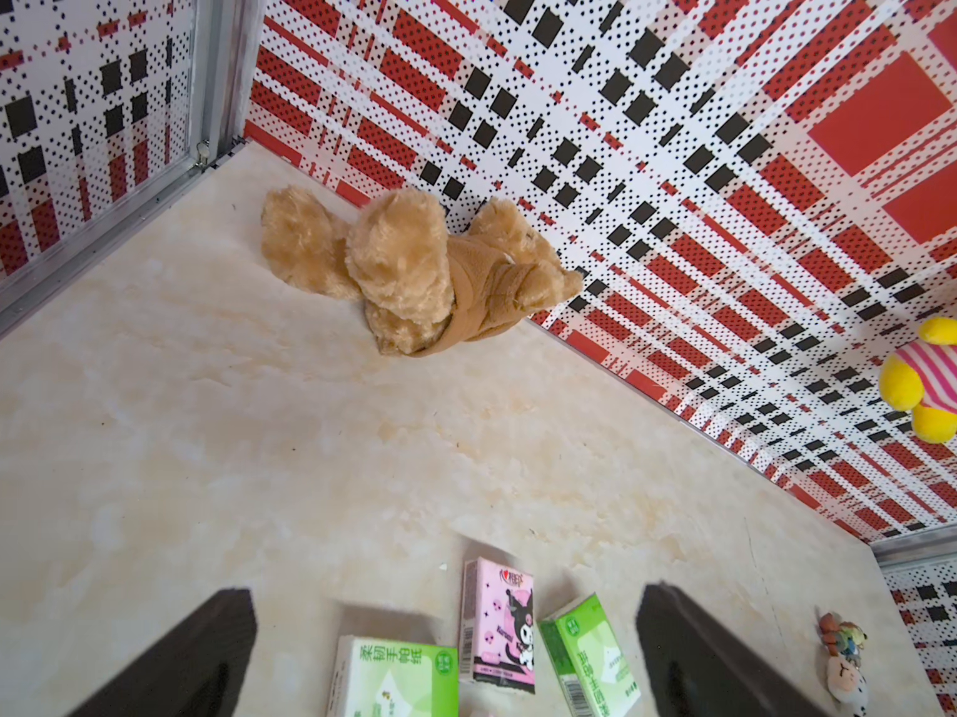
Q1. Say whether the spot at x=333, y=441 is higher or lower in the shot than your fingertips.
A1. higher

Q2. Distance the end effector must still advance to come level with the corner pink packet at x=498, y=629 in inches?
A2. 4.9

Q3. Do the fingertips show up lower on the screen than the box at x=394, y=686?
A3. no

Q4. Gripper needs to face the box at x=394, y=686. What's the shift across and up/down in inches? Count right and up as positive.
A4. -1.1, -7.0

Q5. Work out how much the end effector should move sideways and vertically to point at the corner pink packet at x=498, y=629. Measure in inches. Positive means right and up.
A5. 1.5, -7.8

